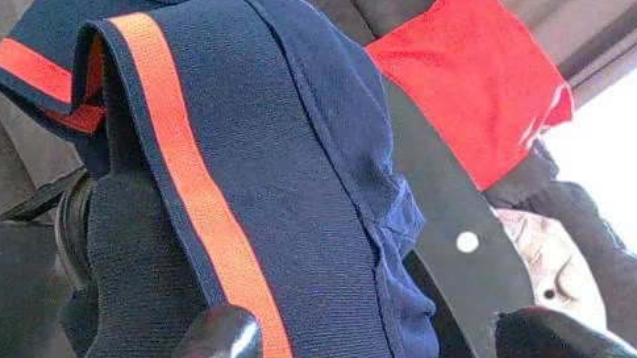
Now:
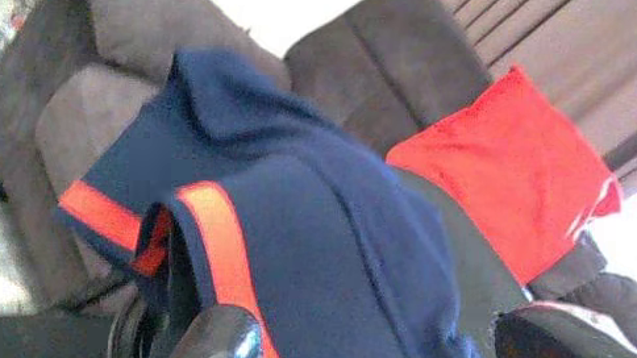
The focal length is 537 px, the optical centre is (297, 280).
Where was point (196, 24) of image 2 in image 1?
out of view
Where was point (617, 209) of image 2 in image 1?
[569, 118]
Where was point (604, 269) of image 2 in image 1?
[555, 177]
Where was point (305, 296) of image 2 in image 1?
[241, 124]
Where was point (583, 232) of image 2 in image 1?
[536, 141]
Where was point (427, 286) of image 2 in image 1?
[363, 123]
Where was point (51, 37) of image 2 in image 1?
out of view
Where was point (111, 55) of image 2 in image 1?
out of view
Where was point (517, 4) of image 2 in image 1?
out of view
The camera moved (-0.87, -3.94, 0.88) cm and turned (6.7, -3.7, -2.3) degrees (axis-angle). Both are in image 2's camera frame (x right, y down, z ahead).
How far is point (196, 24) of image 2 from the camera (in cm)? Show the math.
Same point in image 1: out of view, so can't triangulate
Depth ≈ 97.6 cm
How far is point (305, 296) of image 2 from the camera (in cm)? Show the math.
Same point in image 1: (241, 124)
Lens distortion: small
With the camera's turn undone = (241, 124) rotated by (-6.7, 3.7, 2.3) degrees = (282, 189)
Disparity in y = 189 - 296 = -107 px
Pixels from centre = 189 - 280 = -91 px
Depth = (focal length × move down - pixels from centre × move ahead) / disparity = (537 × (-3.94) - (-91) × 0.88) / (-107) = (-2115.78 - (-80.08)) / (-107) = -2035.7 / (-107) = 19.0 cm
